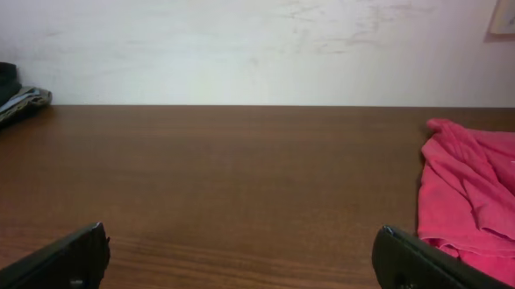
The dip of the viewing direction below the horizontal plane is 31 degrees.
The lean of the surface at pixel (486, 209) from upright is 89 degrees.
